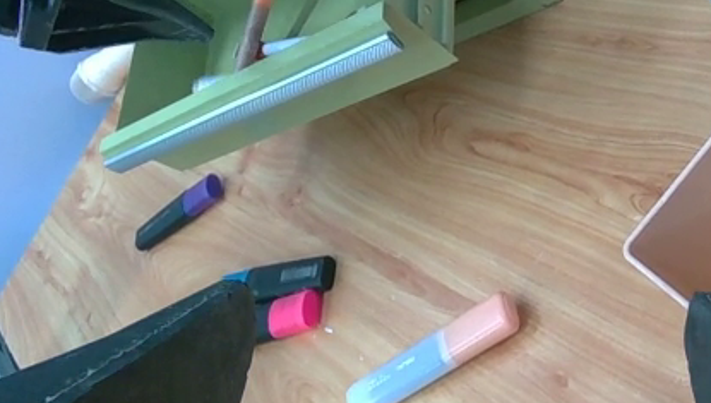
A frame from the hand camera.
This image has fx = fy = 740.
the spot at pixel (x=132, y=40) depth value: 39.6 centimetres
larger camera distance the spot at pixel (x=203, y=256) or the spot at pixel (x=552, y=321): The spot at pixel (x=203, y=256)
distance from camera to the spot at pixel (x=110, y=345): 11.6 centimetres
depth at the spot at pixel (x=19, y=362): 78.5 centimetres
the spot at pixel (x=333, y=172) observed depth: 54.3 centimetres
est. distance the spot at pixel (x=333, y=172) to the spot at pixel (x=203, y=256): 14.8 centimetres
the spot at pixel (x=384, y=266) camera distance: 46.6 centimetres
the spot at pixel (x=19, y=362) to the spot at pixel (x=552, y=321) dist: 60.5 centimetres
